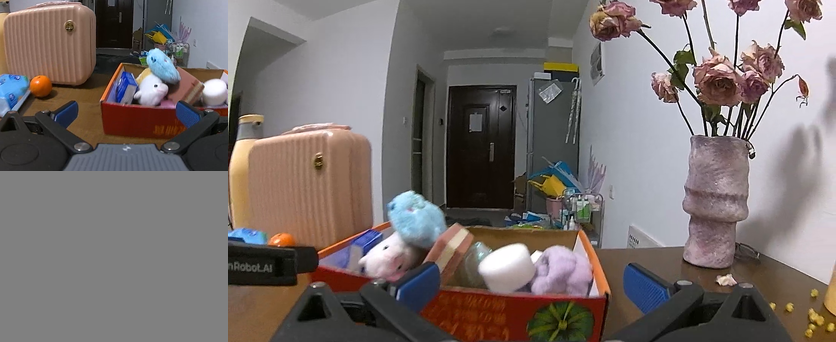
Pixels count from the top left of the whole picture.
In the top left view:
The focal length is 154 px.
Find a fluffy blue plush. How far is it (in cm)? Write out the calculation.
Location: (162, 66)
Endpoints: (147, 52), (177, 83)
Span in pixels = √((177 - 147)² + (83 - 52)²) = 43 px
True span ≈ 8.8 cm
Distance = focal length · true span / span in pixels = 154 · 8.8 / 43 = 31.5 cm
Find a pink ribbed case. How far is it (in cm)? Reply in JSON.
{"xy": [50, 46], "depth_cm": 38.8}
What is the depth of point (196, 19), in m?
1.704
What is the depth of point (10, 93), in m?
0.260
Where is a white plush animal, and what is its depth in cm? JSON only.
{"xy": [152, 90], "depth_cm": 27.3}
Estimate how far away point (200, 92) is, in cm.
26.6
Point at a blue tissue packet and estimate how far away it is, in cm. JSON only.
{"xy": [4, 93], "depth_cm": 25.0}
